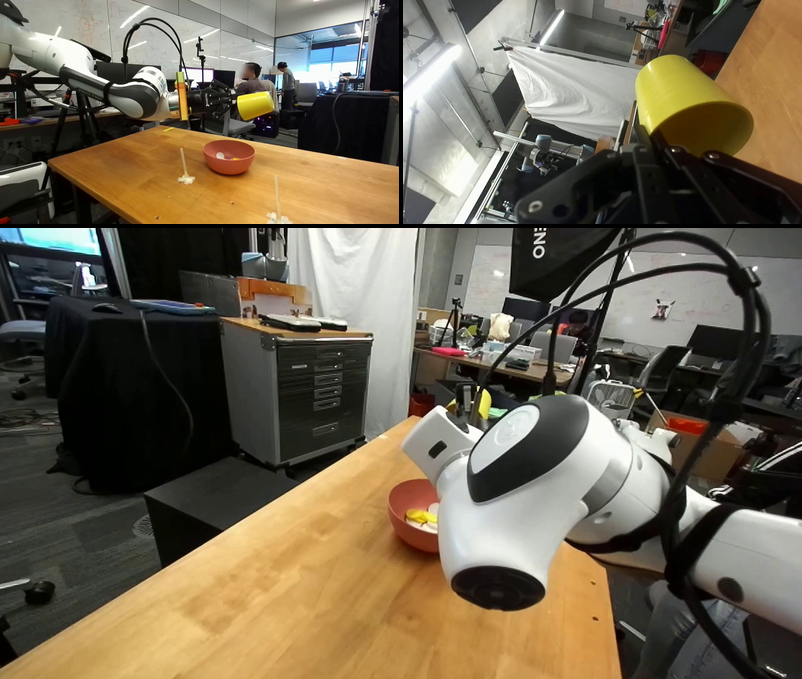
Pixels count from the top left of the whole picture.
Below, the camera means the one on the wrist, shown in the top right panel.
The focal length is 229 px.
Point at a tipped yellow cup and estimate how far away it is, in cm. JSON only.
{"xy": [682, 89], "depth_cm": 15.4}
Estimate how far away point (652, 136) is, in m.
0.15
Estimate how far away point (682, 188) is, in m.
0.11
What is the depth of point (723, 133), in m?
0.18
